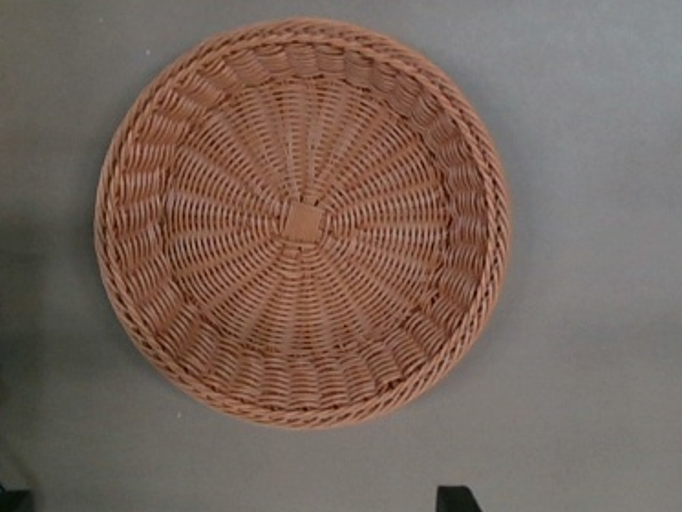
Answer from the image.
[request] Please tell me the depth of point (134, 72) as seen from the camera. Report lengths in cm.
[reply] 52.9cm.
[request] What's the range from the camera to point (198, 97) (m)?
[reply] 0.501m.
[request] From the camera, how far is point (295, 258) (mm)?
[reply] 546mm.
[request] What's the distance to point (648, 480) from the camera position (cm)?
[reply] 59.7cm.
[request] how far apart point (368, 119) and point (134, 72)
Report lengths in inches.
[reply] 7.1in.
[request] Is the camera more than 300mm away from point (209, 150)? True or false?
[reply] True.
